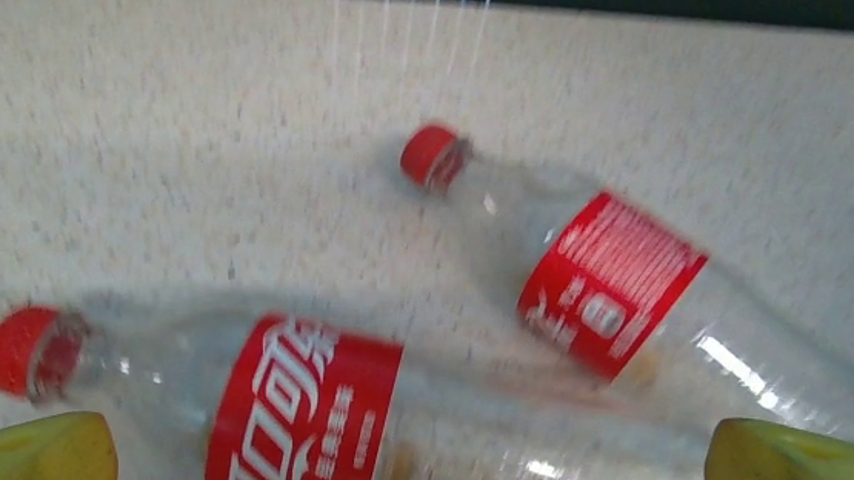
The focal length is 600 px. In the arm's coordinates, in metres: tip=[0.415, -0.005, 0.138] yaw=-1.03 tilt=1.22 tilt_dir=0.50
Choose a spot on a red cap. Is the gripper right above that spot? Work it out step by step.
Red cap: pixel (8, 353)
Spot straight below the gripper: below the image
Offset right in the image ≈ -0.114 m
Offset up in the image ≈ 0.055 m
Image right, in the arm's axes = (cos(yaw), sin(yaw)) = (cos(-1.03), sin(-1.03)) = (0.515, -0.857)
Image up, in the arm's axes = (-sin(yaw), cos(yaw)) = (0.857, 0.515)
Move = offset right · image right + offset up · image up = -0.114 · (0.515, -0.857) + 0.055 · (0.857, 0.515) = (-0.012, 0.126) m
Target = tip + move = (0.415, -0.005) + (-0.012, 0.126) = (0.403, 0.121) m
Distance to move = √((-0.012)² + 0.126²) = 0.127 m
Lined up (within 0.02 m)? 0.127 ≥ 0.02, so no
